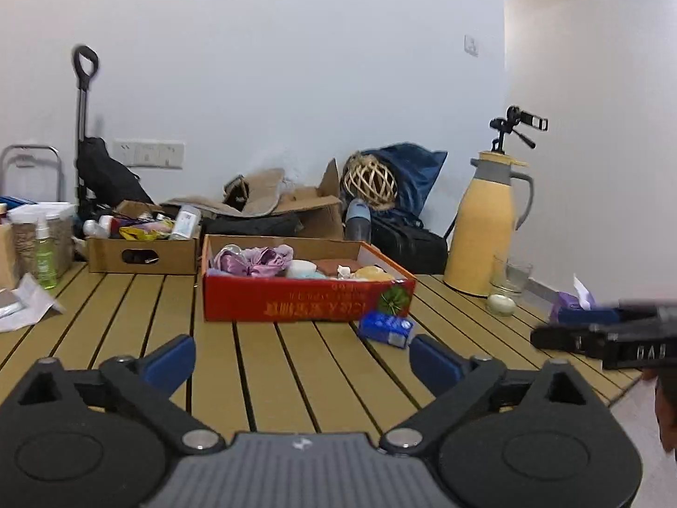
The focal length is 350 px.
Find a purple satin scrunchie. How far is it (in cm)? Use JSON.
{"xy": [267, 262], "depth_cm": 59.2}
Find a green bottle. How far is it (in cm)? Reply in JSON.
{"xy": [45, 251], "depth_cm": 45.5}
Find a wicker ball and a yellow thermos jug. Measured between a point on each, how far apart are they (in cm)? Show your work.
Wicker ball: at (368, 180), depth ≈ 113.3 cm
Yellow thermos jug: at (485, 222), depth ≈ 64.0 cm
Difference across the image ≈ 23.6 cm
Depth difference = 113.3 − 64.0 = 49.3 cm
Total distance = √(difference across the image² + depth difference²) = √(23.6² + 49.3²) = 54.7 cm
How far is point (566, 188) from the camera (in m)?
1.760
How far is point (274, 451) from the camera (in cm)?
5.7
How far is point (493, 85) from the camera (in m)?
1.321
